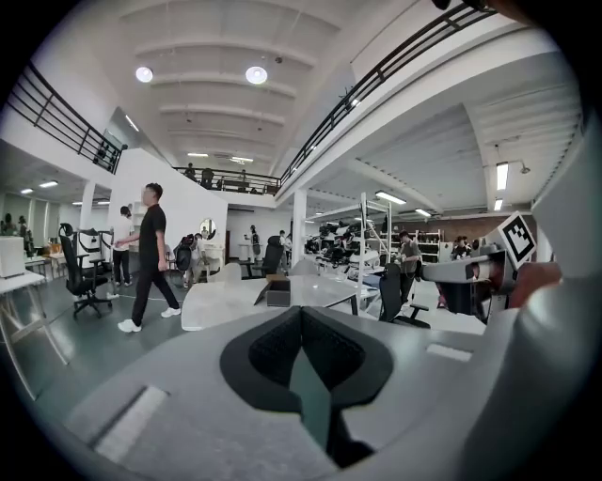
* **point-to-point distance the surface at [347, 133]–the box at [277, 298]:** 2.27 meters
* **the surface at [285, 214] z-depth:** 6.86 meters
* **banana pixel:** can't see any banana
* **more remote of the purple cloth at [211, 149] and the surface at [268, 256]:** no purple cloth visible
